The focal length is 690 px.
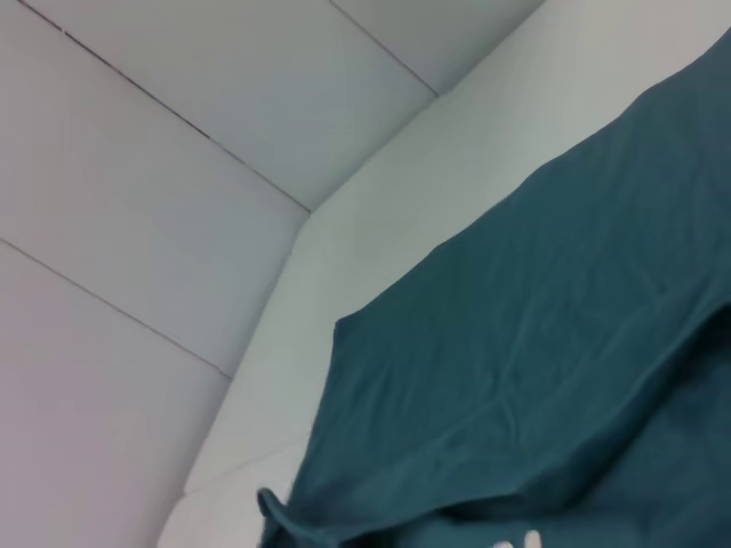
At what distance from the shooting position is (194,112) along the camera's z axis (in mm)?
1179

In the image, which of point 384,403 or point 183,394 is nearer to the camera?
point 384,403

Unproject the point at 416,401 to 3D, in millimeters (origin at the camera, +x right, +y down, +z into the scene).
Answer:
(36, 103, 567)

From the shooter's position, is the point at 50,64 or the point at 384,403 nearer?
the point at 384,403

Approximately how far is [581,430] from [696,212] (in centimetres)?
15.1

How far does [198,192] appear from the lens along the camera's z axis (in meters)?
1.188

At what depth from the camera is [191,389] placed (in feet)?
3.478

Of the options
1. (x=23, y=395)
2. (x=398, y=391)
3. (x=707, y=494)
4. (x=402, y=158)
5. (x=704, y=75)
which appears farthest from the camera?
(x=402, y=158)

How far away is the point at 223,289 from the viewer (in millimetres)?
1163

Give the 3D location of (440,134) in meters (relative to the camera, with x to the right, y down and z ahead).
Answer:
(0.094, -0.198, 0.962)

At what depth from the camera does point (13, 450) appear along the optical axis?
87.6 cm

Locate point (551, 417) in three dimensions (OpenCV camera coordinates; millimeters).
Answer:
(108, 86, 422)

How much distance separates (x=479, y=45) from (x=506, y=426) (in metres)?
0.701

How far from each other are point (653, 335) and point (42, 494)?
790 mm

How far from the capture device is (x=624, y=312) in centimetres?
42.5

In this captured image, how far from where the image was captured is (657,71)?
57.0 cm

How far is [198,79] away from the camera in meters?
1.121

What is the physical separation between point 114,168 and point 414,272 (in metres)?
0.602

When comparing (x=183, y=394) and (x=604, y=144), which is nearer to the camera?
(x=604, y=144)

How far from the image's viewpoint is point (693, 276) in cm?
39.4

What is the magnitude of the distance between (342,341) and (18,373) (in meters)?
0.447

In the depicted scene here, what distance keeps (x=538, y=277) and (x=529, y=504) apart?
0.193 metres

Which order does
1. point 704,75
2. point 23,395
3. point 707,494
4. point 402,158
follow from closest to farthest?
point 707,494 → point 704,75 → point 23,395 → point 402,158
